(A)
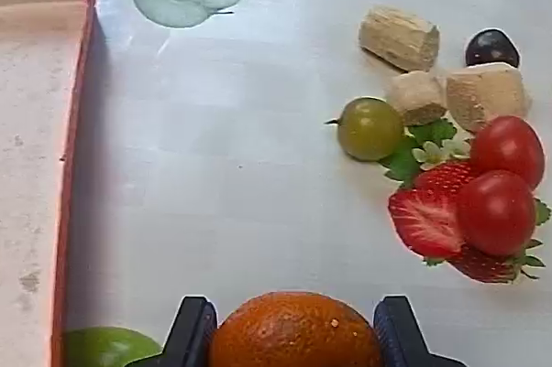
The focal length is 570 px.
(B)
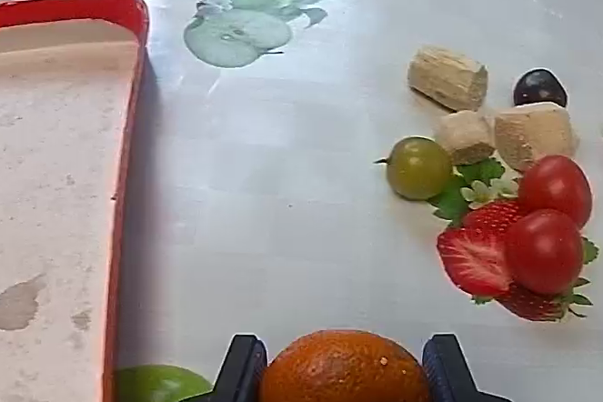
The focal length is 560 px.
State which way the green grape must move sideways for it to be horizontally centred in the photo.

Left.

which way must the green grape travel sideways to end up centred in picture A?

Left.

